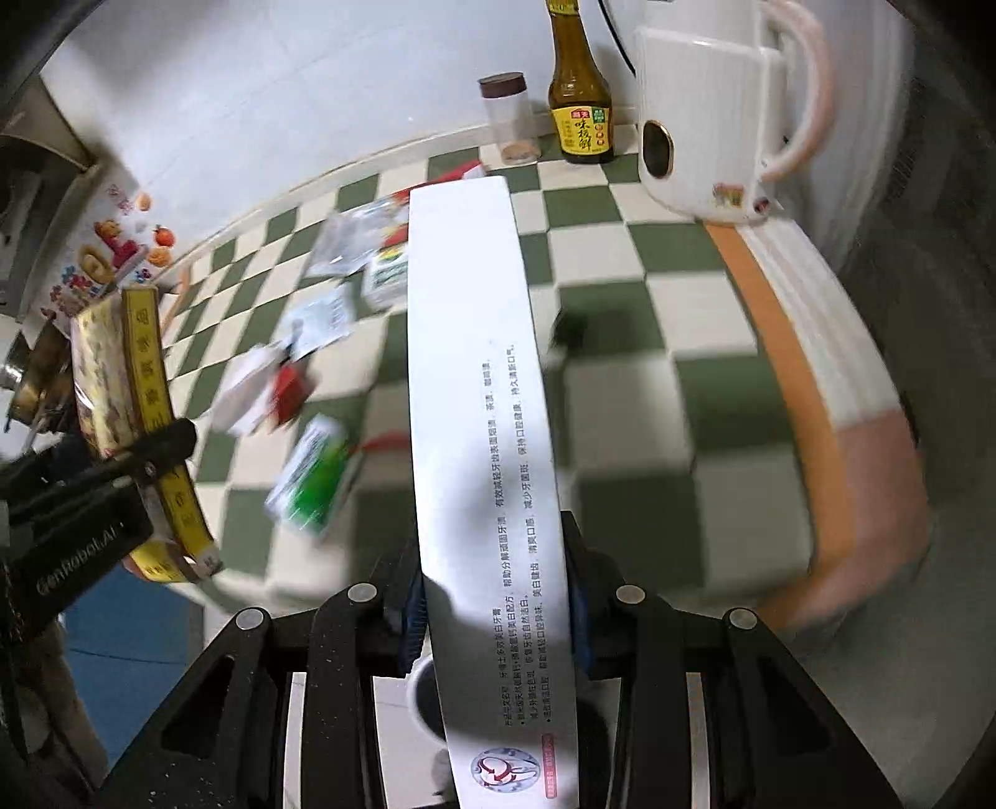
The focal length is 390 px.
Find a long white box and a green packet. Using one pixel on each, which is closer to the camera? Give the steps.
Long white box: at (480, 397), depth ≈ 10.4 cm
Green packet: at (315, 476), depth ≈ 24.6 cm
Comparison: 10.4 < 24.6
Closer to the camera: long white box
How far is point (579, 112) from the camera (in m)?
0.319
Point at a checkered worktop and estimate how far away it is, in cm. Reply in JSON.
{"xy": [622, 298], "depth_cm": 25.8}
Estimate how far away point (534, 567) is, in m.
0.092
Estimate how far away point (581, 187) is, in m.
0.338
